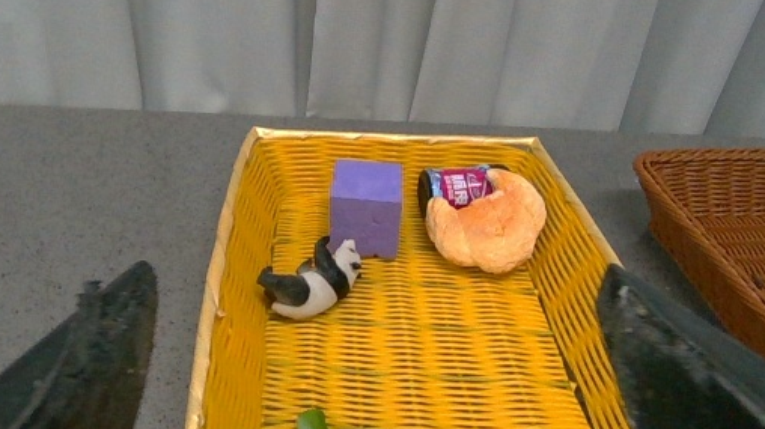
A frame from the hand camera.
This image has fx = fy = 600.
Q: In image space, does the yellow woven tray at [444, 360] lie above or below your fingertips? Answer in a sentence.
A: The yellow woven tray at [444, 360] appears below the fingertips in the image.
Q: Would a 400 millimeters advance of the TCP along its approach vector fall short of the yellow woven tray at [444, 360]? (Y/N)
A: N
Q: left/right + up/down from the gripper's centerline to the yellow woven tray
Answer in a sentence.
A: You'd go 81 millimeters to the right and 258 millimeters down.
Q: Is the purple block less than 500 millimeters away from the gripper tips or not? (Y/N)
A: Y
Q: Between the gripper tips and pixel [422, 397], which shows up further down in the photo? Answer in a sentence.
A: In the photo, pixel [422, 397] appears further down.
